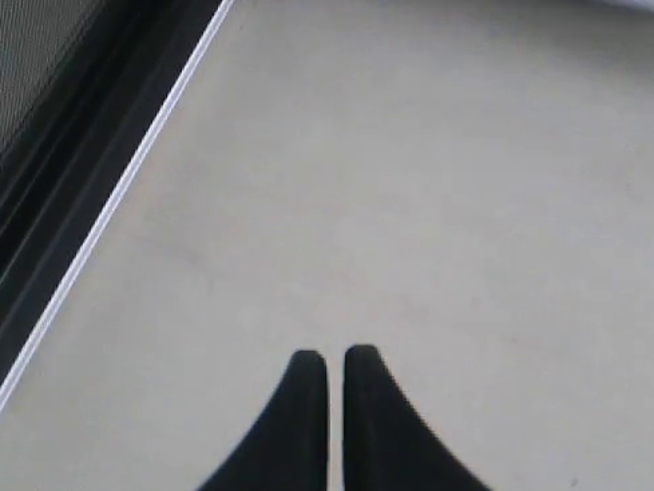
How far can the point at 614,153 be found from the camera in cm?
35.5

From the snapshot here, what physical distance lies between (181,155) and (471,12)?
0.21 meters

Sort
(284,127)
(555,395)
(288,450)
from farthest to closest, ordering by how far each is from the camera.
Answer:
1. (284,127)
2. (555,395)
3. (288,450)

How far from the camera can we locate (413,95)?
409mm

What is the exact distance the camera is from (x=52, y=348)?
39.5cm

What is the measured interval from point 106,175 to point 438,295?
208 mm

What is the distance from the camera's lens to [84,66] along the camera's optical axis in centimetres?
38.1

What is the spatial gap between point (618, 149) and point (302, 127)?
0.612 ft

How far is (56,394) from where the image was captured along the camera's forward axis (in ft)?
1.26

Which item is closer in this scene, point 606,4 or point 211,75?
point 606,4

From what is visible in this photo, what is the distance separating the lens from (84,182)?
38.3 centimetres

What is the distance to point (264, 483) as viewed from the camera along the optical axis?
0.249 ft

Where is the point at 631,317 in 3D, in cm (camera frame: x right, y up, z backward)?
(14.5, -3.4, -31.6)

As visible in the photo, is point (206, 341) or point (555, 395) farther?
point (206, 341)

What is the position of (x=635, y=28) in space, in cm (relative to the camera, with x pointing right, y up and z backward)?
(18.2, 12.8, -38.5)

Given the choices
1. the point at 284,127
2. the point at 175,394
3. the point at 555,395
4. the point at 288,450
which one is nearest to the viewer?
the point at 288,450

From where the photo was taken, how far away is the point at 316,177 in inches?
15.83

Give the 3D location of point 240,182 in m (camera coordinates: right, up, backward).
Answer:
(-0.055, 0.040, -0.415)

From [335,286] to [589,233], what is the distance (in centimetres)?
13.6

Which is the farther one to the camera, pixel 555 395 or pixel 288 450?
pixel 555 395

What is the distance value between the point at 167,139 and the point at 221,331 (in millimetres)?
149

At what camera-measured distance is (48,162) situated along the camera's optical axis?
371 mm

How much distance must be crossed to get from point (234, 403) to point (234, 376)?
0.01 metres
